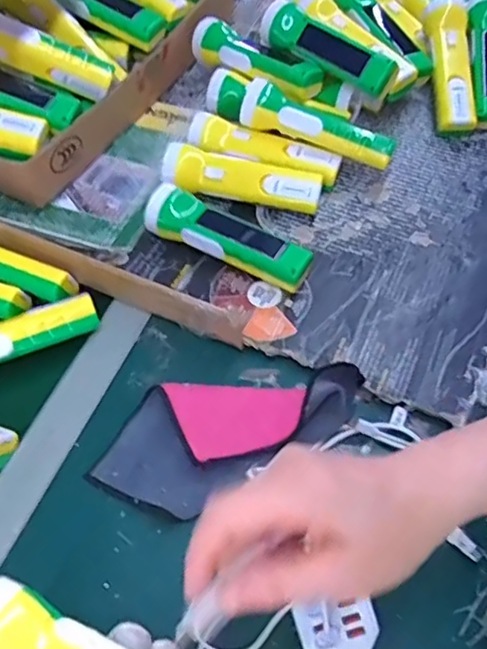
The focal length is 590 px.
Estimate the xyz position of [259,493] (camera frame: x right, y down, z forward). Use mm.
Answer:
(8, 79, 277)

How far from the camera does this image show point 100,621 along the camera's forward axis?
42.9 centimetres

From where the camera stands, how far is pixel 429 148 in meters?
0.676

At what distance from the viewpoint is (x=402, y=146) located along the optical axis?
67.4 cm

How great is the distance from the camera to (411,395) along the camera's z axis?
0.509 metres

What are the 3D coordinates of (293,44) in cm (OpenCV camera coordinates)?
(5.6, -31.9, 66.1)

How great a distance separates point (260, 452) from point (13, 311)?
0.270m

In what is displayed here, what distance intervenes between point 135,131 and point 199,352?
0.314 meters

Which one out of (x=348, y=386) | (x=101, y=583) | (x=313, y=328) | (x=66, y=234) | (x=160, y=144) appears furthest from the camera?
(x=160, y=144)

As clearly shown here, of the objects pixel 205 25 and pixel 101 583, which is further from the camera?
pixel 205 25

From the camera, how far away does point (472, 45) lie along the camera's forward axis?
2.240ft

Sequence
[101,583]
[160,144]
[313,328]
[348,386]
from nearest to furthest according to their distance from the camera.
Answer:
1. [101,583]
2. [348,386]
3. [313,328]
4. [160,144]

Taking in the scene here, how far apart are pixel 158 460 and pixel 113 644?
0.173 meters

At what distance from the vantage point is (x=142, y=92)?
69.2 cm

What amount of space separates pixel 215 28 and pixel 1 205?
1.064 feet

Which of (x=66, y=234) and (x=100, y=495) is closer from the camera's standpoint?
(x=100, y=495)

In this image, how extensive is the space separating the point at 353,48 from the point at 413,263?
0.810 ft

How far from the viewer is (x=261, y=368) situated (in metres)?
0.532

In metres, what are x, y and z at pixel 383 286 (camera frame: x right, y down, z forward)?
(0.136, -0.037, 0.571)

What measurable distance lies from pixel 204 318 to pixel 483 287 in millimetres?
268

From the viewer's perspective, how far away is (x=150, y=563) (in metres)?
0.452

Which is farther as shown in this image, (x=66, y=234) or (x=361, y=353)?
(x=66, y=234)

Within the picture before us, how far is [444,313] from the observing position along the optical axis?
0.545 meters
